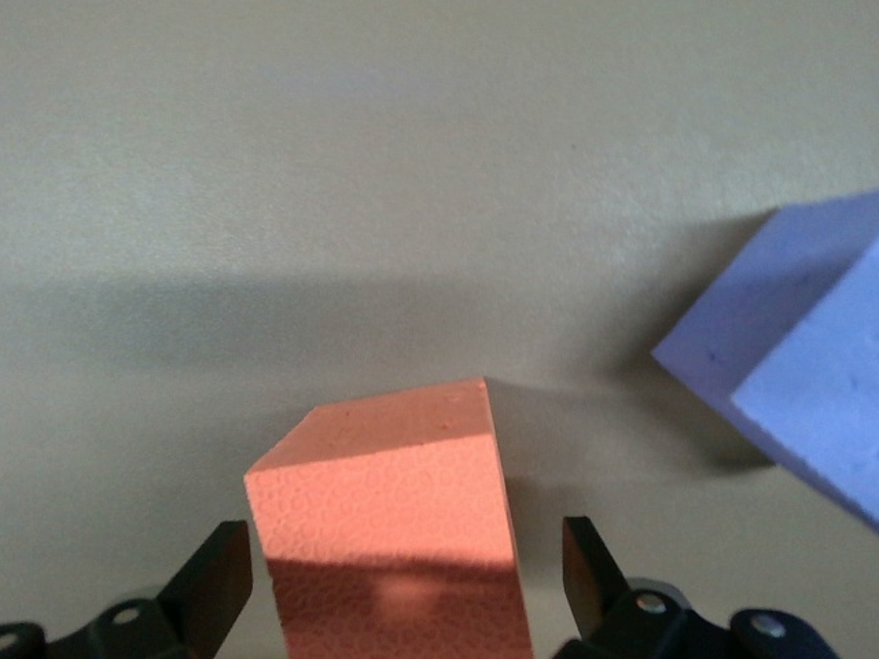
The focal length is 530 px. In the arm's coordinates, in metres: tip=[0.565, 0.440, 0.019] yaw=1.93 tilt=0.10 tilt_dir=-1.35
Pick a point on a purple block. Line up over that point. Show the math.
Purple block: pixel (776, 346)
Going straight down, the gripper lands at: (407, 525)
Error right in the image ≈ 0.087 m
Error up in the image ≈ 0.060 m
Image right, in the arm's axes = (cos(yaw), sin(yaw)) = (cos(1.93), sin(1.93)) = (-0.352, 0.936)
Image up, in the arm's axes = (-sin(yaw), cos(yaw)) = (-0.936, -0.352)
Move = error right × image right + error up × image up = 0.087 × (-0.352, 0.936) + 0.060 × (-0.936, -0.352) = (-0.087, 0.060) m
New position = tip + move = (0.565, 0.440) + (-0.087, 0.060) = (0.478, 0.500) m
Length of the move = √((-0.087)² + 0.060²) = 0.106 m
Lined up to begin with (within 0.02 m)? 0.106 ≥ 0.02, so no
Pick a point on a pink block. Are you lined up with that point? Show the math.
Pink block: pixel (379, 500)
Going straight down, the gripper lands at: (407, 525)
Error right in the image ≈ 0.000 m
Error up in the image ≈ 0.026 m
Image right, in the arm's axes = (cos(yaw), sin(yaw)) = (cos(1.93), sin(1.93)) = (-0.352, 0.936)
Image up, in the arm's axes = (-sin(yaw), cos(yaw)) = (-0.936, -0.352)
Move = error right × image right + error up × image up = 0.000 × (-0.352, 0.936) + 0.026 × (-0.936, -0.352) = (-0.024, -0.009) m
New position = tip + move = (0.565, 0.440) + (-0.024, -0.009) = (0.541, 0.431) m
Length of the move = √((-0.024)² + (-0.009)²) = 0.026 m
Lined up (within 0.02 m)? 0.026 ≥ 0.02, so no
